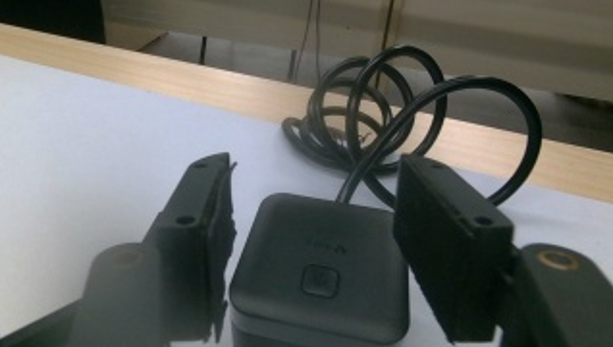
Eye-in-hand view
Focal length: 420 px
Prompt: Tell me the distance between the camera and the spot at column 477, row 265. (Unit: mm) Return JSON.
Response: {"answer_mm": 74}

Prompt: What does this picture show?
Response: A robot gripper's two dark fingers are on either side of a black, square device with a rounded top and a coiled cable on a pale table.

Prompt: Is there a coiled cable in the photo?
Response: Yes, a black cable is looped in coils on the table.

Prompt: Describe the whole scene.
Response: A black, rounded square device with a small square button-like mark on top sits on a pale table between two dark gripper fingers. A thick black cable runs from behind it into several loops near the table's light wood edge. Beyond the table are pale panels and a dim floor area.

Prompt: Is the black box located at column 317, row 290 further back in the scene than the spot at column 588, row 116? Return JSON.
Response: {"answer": false}

